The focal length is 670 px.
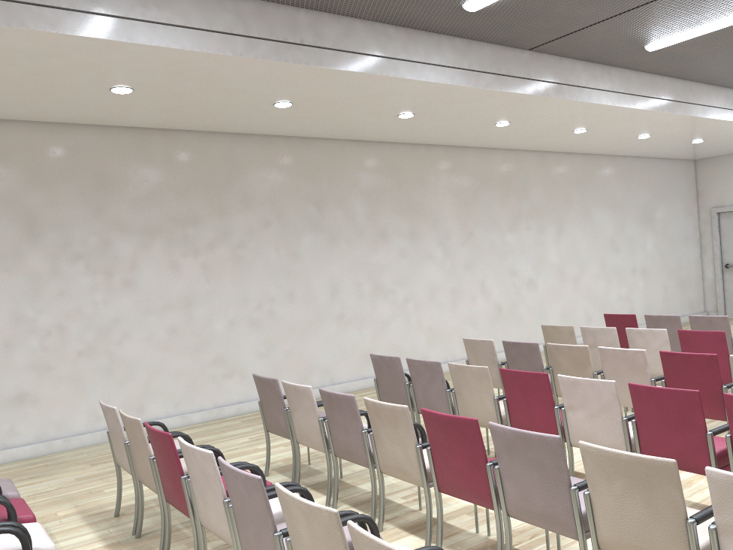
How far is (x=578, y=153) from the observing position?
12.4 meters

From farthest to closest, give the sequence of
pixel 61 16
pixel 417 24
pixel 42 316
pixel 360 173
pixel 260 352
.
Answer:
pixel 360 173 → pixel 260 352 → pixel 42 316 → pixel 417 24 → pixel 61 16

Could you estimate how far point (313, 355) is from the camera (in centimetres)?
894

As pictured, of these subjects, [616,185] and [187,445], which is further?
[616,185]

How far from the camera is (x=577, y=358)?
19.3ft

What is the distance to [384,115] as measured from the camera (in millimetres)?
7967

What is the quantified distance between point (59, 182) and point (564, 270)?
847 cm

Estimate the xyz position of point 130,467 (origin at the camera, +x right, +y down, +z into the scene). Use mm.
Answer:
(-1623, 1324, 4574)

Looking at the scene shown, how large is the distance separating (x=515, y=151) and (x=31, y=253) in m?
7.72

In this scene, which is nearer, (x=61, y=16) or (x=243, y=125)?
(x=61, y=16)

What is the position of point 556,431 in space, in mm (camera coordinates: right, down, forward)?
(1339, 1101, 4686)

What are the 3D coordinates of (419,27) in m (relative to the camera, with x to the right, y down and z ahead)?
(0.52, -2.41, 6.49)

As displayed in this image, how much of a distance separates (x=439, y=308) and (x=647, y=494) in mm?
7583

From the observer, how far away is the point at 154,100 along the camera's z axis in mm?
6543

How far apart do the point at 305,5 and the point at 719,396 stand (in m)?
4.57

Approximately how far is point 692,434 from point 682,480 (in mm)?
1241

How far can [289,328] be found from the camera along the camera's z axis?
28.7 feet

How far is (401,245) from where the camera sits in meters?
9.87

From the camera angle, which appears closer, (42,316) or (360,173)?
(42,316)

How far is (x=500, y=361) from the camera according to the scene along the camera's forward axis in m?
10.9

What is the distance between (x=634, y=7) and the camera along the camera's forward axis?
6379 millimetres

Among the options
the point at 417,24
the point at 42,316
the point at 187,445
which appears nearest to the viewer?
the point at 187,445

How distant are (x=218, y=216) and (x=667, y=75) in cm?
632
